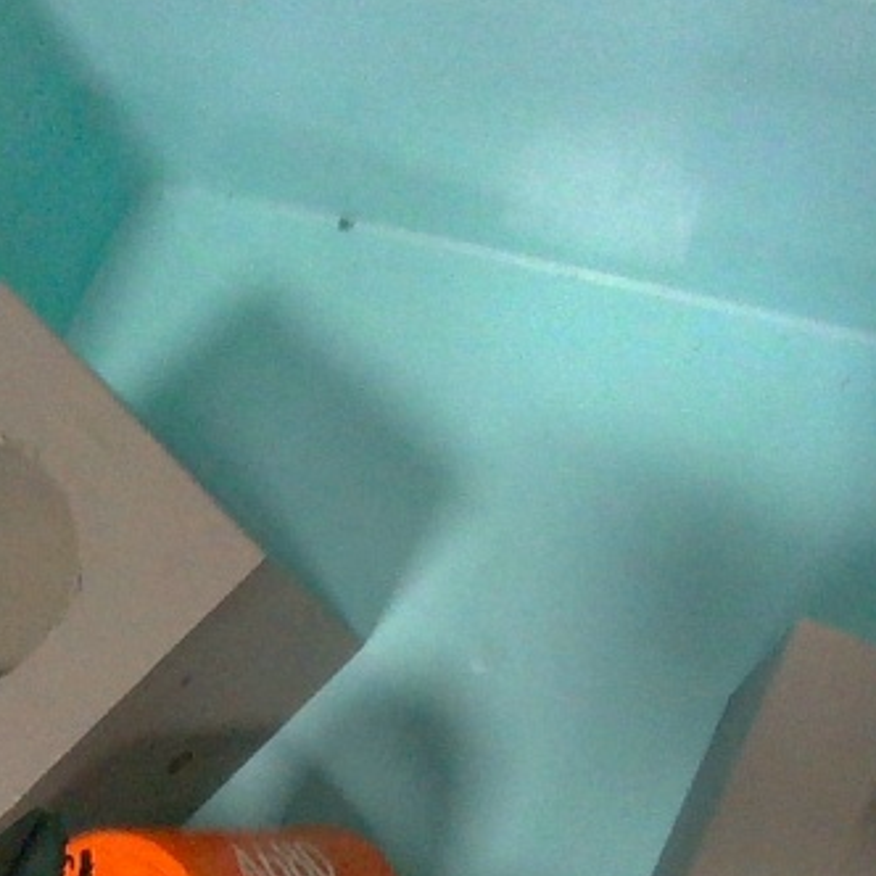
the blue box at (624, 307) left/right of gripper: Right.
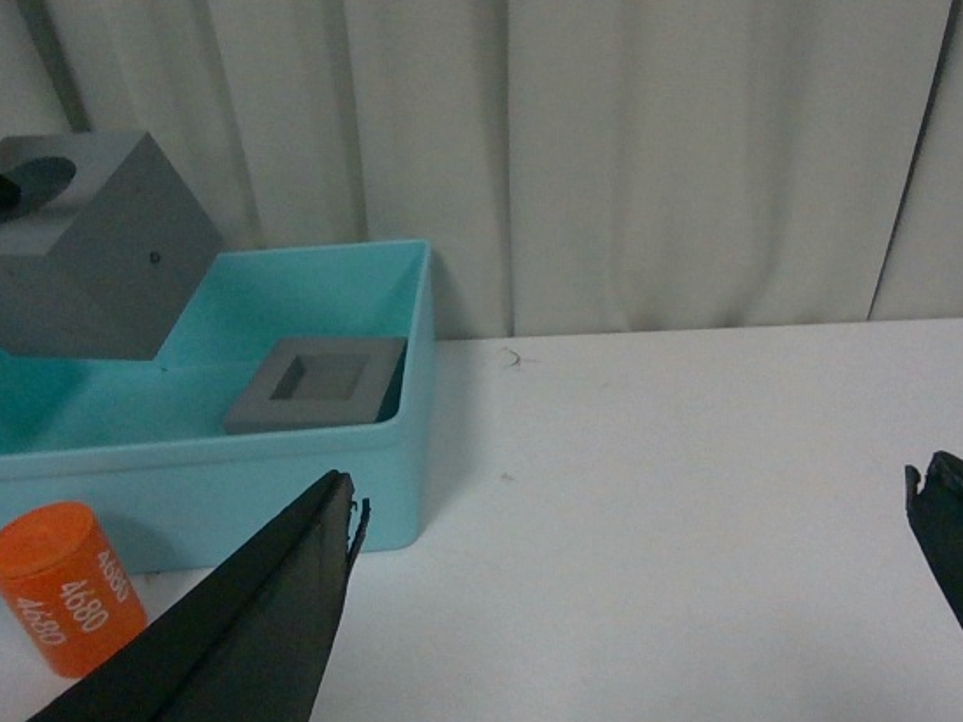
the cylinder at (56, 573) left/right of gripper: Left.
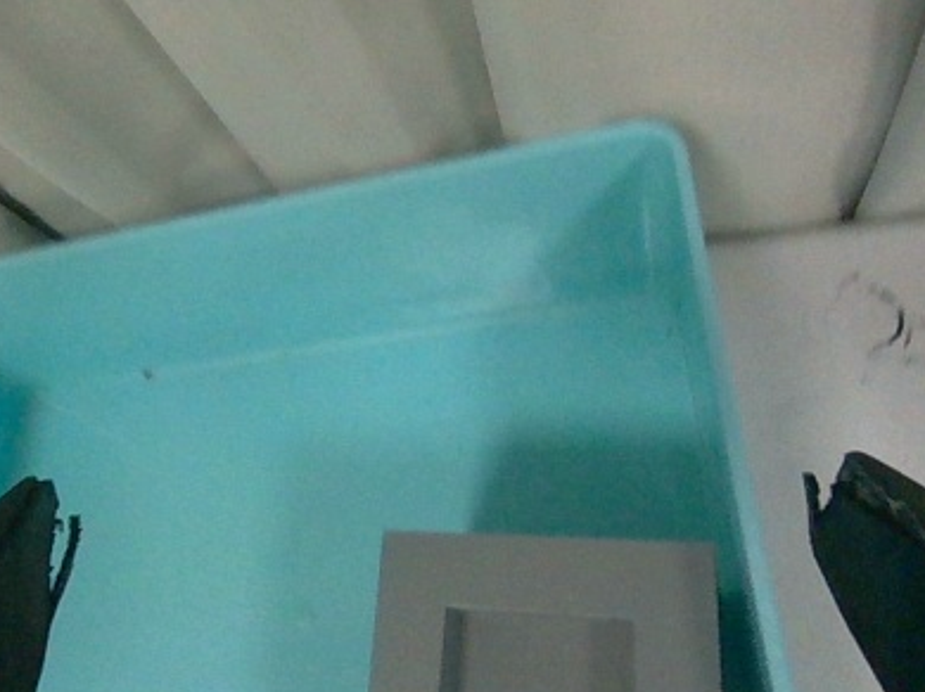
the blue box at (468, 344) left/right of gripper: Right.
